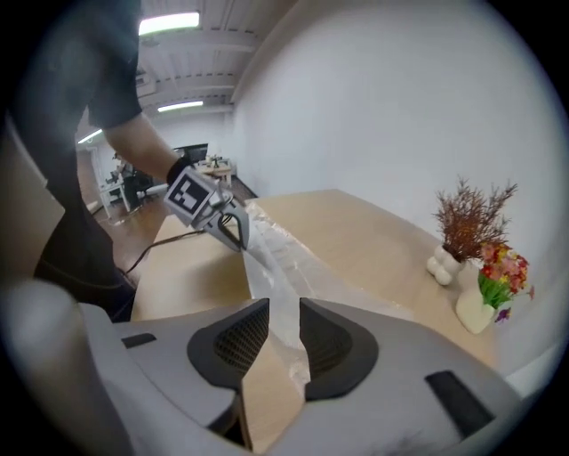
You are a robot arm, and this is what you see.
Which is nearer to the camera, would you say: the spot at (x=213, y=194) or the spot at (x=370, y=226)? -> spot at (x=213, y=194)
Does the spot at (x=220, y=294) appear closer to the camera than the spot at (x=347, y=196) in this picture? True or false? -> True.
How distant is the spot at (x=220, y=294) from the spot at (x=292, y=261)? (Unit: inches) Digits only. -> 6.8
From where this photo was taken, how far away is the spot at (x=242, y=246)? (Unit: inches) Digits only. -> 11.6
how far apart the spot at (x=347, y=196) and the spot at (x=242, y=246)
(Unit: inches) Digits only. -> 28.9
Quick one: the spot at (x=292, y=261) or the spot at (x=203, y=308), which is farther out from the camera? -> spot at (x=292, y=261)
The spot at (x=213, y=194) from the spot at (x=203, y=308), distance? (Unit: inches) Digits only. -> 8.2
